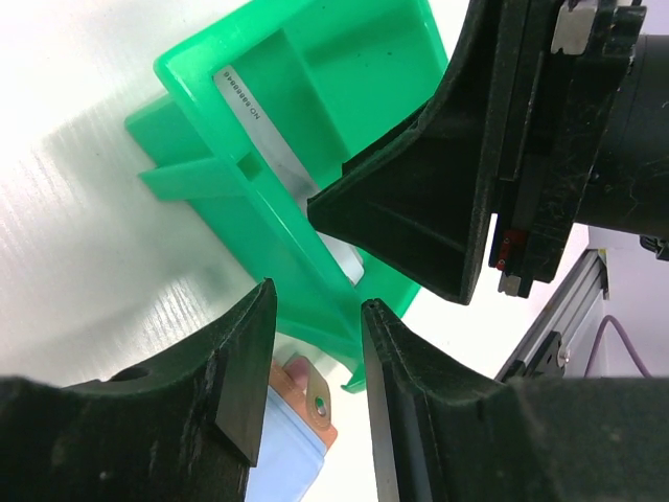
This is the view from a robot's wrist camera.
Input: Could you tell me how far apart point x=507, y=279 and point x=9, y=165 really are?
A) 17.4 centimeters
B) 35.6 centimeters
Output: A
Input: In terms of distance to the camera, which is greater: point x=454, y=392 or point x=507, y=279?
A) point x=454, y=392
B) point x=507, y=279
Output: B
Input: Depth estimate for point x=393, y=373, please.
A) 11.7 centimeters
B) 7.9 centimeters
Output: B
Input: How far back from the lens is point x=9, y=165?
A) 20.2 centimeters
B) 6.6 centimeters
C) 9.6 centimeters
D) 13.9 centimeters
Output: D
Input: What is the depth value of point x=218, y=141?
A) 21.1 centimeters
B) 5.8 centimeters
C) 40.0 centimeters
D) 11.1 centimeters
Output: D
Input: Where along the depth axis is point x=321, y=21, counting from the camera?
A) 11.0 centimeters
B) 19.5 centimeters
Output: B
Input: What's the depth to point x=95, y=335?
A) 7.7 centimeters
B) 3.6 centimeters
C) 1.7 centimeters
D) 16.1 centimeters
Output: D
